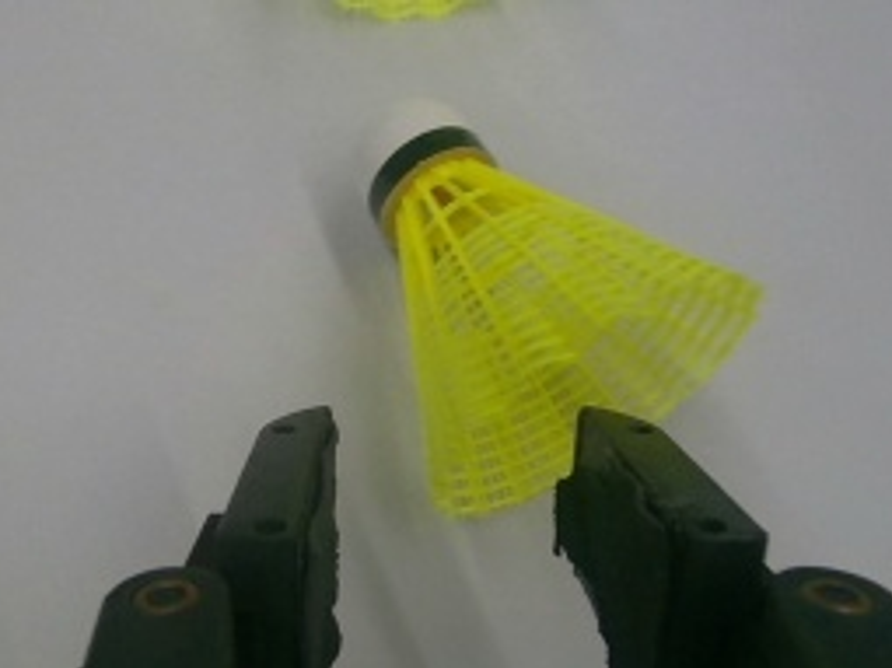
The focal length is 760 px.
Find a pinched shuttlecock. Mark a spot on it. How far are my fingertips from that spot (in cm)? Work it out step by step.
Where the fingertips would meet: at (449, 477), depth: about 11.2 cm
Pinched shuttlecock: at (568, 316), depth: about 15.1 cm
Ahead = object depth - fingertip depth = 15.1 - 11.2 = 3.9 cm
Right of the fingertips: about 2.7 cm
Down from the fingertips: about -2.9 cm
Distance = sqrt(ahead^2 + right^2 + down^2) = sqrt(3.9^2 + 2.7^2 + (-2.9)^2) = 5.6 cm
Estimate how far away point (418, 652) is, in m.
0.15
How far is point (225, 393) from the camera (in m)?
0.15
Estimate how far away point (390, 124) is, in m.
0.17
